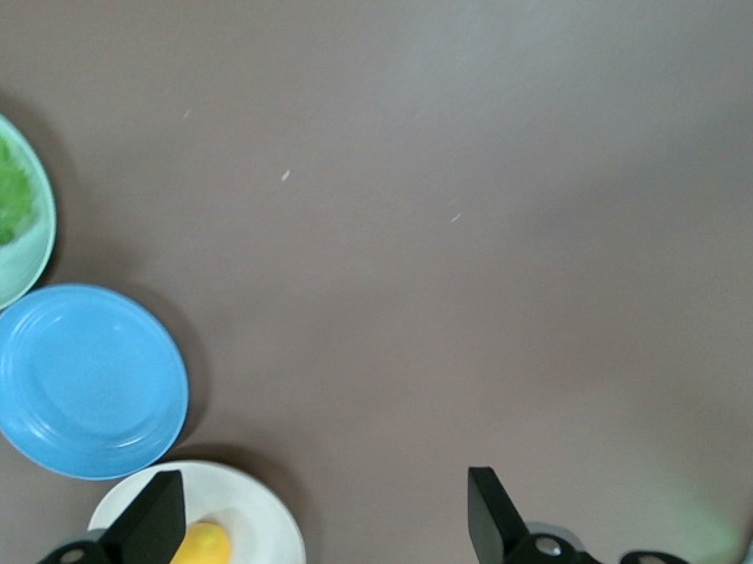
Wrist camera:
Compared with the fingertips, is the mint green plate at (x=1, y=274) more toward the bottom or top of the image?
top
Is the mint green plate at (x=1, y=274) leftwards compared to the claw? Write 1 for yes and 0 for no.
1
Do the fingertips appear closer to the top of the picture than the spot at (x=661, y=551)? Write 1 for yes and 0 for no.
1
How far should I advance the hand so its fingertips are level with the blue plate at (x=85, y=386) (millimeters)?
305
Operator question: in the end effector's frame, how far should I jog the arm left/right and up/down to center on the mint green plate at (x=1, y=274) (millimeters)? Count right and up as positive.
(-312, 52)
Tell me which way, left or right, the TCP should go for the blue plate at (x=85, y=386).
left
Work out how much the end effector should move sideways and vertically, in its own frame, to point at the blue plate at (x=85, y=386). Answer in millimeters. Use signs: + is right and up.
(-255, -60)
